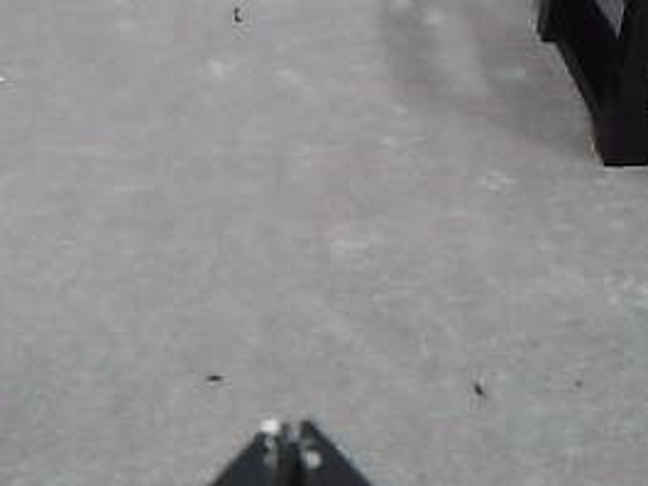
What's the range from the camera to the spot at pixel (194, 142)?
A) 29 centimeters B) 41 centimeters
B
What's the range from the camera to the spot at pixel (495, 484)?
A) 15 centimeters B) 28 centimeters C) 50 centimeters
B
What's the range from the camera to the spot at pixel (45, 218)?
A) 37 centimeters B) 63 centimeters C) 21 centimeters
A
What's the range from the camera to the spot at pixel (297, 399)?
A) 15 centimeters B) 62 centimeters C) 30 centimeters
C
What's the range from the camera to the spot at pixel (152, 13)?
A) 50 centimeters B) 124 centimeters C) 79 centimeters
A
What's the range from the camera to the spot at pixel (629, 409)?
A) 16 centimeters B) 30 centimeters
B
The spot at pixel (130, 201) closer than 30 centimeters to the lens?
A) Yes B) No
B
Please estimate how far the spot at pixel (45, 218) lies from the spot at pixel (194, 142).
A) 7 centimeters B) 14 centimeters C) 29 centimeters D) 61 centimeters
A
